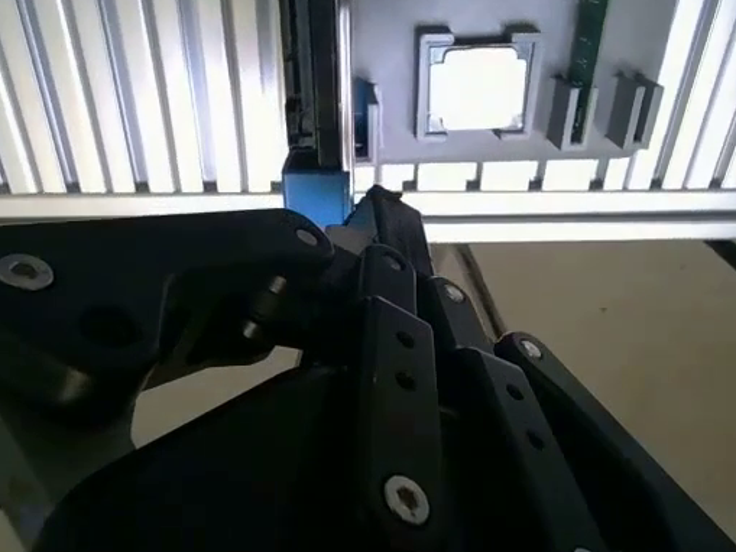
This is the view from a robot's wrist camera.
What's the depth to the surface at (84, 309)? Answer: The camera is 2.9 inches from the surface at (84, 309).
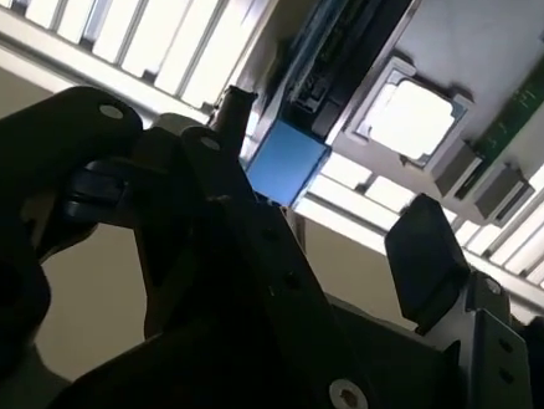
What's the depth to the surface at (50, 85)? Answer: The camera is 12.9 inches from the surface at (50, 85).
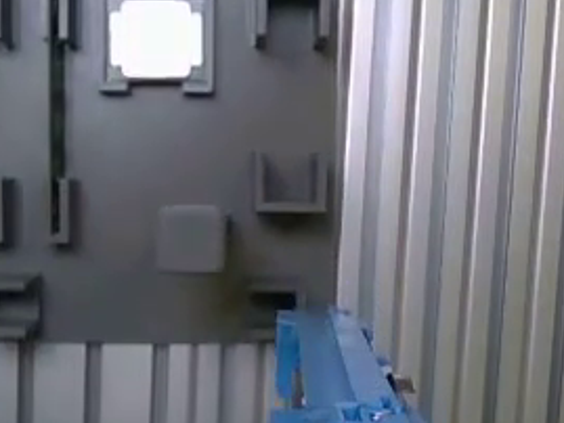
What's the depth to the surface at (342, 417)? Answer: The camera is 5.5 inches from the surface at (342, 417).
